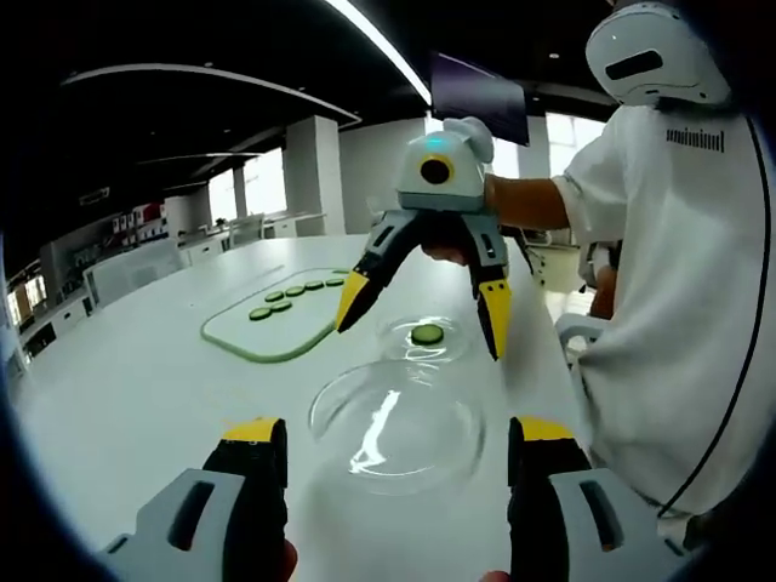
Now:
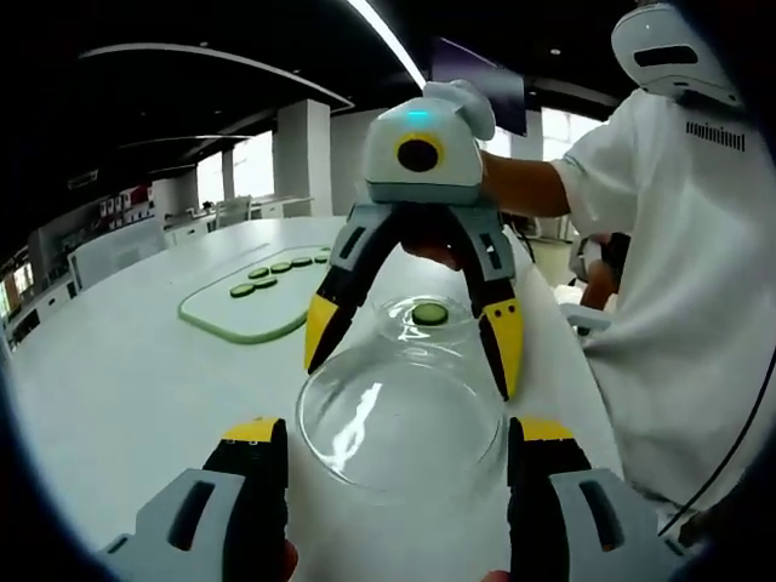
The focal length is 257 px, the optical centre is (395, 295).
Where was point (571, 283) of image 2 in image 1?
[581, 289]
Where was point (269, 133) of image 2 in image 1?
[279, 150]
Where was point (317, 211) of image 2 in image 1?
[329, 228]
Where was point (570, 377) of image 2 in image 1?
[551, 390]
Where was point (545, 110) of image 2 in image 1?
[549, 115]
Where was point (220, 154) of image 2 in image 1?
[230, 171]
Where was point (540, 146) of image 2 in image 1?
[546, 152]
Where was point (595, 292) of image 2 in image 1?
[604, 300]
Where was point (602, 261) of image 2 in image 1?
[610, 267]
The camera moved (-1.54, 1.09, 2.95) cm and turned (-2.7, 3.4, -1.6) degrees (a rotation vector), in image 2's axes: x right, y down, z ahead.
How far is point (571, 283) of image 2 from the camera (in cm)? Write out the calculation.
Same point in image 1: (581, 289)
Lens distortion: too large to triangulate
Estimated depth ≈ 136.7 cm
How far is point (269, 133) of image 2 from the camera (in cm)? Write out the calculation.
Same point in image 1: (279, 150)
Lens distortion: too large to triangulate
Estimated depth ≈ 438.2 cm
